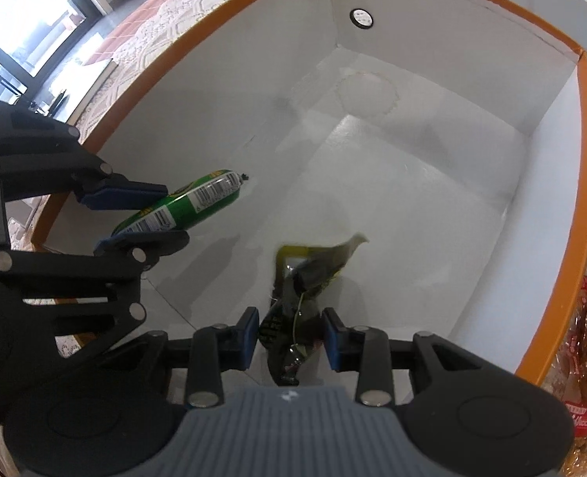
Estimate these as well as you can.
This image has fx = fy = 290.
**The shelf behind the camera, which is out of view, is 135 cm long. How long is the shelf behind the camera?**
The shelf behind the camera is 135 cm long.

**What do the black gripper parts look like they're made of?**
Probably plastic

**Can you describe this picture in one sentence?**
Black gripper jaws hold a dark, shiny packet over a white container with orange edges, while another black gripper at the left holds a green tube-like item.

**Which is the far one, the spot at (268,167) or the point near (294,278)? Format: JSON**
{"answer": "spot at (268,167)"}

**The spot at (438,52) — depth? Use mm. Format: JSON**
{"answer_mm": 172}

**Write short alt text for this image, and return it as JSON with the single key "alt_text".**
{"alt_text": "Two black robot grippers holding items over a white container with orange edges"}

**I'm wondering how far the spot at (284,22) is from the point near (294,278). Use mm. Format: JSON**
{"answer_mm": 167}

